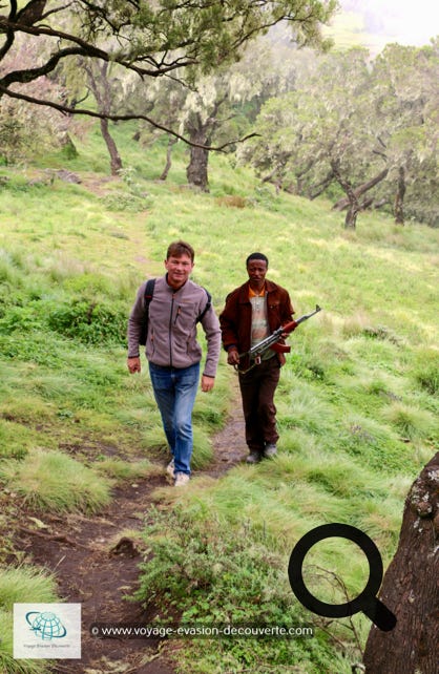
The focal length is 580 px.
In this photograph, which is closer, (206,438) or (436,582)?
(436,582)

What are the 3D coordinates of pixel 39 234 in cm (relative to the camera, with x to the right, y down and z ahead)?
(-470, -267, 1510)

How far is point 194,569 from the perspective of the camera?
124 inches

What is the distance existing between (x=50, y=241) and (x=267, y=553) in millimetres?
12599

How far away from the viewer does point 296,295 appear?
13.8 m

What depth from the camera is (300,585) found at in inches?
81.1

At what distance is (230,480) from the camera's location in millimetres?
4980

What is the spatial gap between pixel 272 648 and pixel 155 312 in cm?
270

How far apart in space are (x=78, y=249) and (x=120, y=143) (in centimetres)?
2338

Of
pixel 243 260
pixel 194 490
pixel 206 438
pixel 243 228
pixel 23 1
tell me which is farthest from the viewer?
pixel 23 1

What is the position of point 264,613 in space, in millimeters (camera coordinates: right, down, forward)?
(224, 1387, 2904)

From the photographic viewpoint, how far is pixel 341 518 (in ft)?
15.8

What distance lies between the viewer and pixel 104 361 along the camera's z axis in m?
7.78

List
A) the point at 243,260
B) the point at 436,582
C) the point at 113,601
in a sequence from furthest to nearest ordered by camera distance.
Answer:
the point at 243,260 → the point at 113,601 → the point at 436,582

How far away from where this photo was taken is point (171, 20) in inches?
244

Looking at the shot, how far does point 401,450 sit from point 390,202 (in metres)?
33.0

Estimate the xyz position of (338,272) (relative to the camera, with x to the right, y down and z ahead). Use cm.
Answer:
(361, -196, 1756)

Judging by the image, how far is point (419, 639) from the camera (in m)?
2.21

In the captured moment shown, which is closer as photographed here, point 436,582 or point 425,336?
point 436,582

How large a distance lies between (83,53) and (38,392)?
373cm

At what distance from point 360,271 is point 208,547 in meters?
15.8

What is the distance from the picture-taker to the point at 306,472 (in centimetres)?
553

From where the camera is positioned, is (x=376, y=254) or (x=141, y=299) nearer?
(x=141, y=299)
